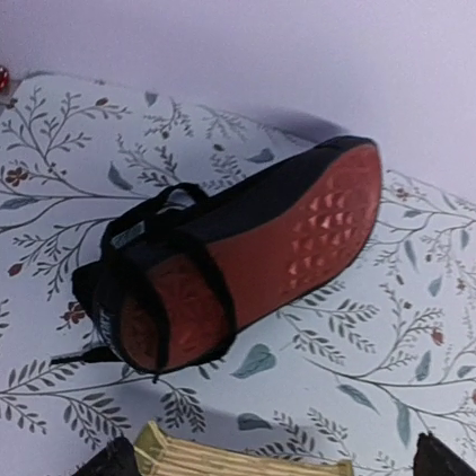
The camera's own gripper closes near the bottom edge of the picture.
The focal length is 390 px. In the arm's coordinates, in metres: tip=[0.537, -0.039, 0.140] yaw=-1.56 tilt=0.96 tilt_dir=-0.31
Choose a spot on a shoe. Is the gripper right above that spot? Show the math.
Shoe: pixel (181, 279)
Where the gripper would land: (191, 447)
Error right in the image ~ -0.017 m
Error up in the image ~ 0.076 m
Image right, in the arm's axes = (cos(yaw), sin(yaw)) = (cos(-1.56), sin(-1.56)) = (0.011, -1.000)
Image up, in the arm's axes = (-sin(yaw), cos(yaw)) = (1.000, 0.011)
Move = error right * image right + error up * image up = -0.017 * (0.011, -1.000) + 0.076 * (1.000, 0.011) = (0.076, 0.018) m
Target = tip + move = (0.537, -0.039) + (0.076, 0.018) = (0.613, -0.021) m
Distance to move = sqrt(0.076**2 + 0.018**2) = 0.078 m
Lined up (within 0.02 m)? 0.078 >= 0.02, so no
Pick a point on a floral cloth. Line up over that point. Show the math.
Floral cloth: pixel (466, 332)
Where the gripper would land: (191, 447)
Error right in the image ~ 0.261 m
Error up in the image ~ 0.094 m
Image right, in the arm's axes = (cos(yaw), sin(yaw)) = (cos(-1.56), sin(-1.56)) = (0.011, -1.000)
Image up, in the arm's axes = (-sin(yaw), cos(yaw)) = (1.000, 0.011)
Move = error right * image right + error up * image up = 0.261 * (0.011, -1.000) + 0.094 * (1.000, 0.011) = (0.097, -0.260) m
Target = tip + move = (0.537, -0.039) + (0.097, -0.260) = (0.634, -0.299) m
Distance to move = sqrt(0.097**2 + (-0.260)**2) = 0.278 m
Lined up already (within 0.02 m)? 0.278 >= 0.02, so no
